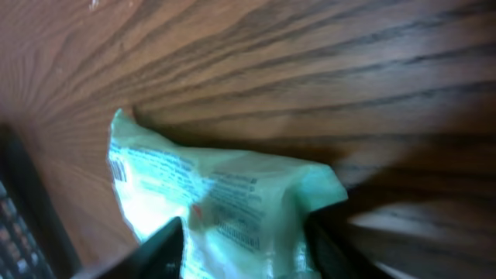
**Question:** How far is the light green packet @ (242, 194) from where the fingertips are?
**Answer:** 0.019m

